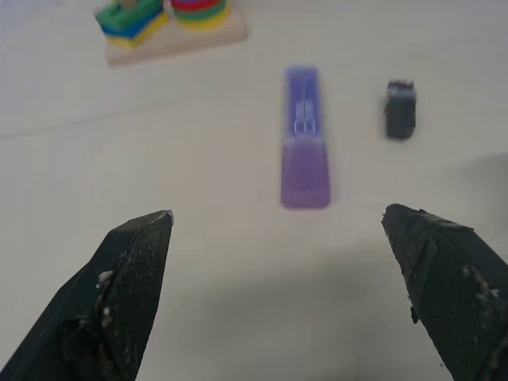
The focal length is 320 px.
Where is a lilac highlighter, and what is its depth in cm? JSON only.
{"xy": [305, 178], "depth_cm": 16.8}
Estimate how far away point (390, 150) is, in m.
0.192
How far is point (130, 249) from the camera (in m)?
0.071
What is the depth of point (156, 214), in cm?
9.7
